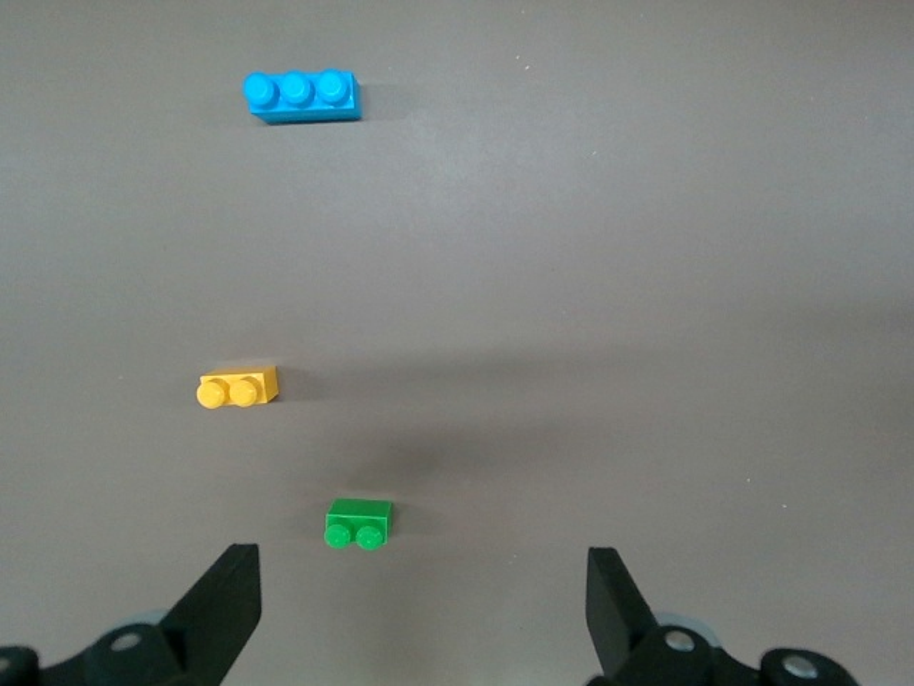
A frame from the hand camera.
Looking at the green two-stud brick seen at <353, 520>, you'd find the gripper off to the right in this shot.
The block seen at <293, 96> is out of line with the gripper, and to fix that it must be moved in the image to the right.
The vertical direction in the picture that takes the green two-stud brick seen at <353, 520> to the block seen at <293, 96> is up.
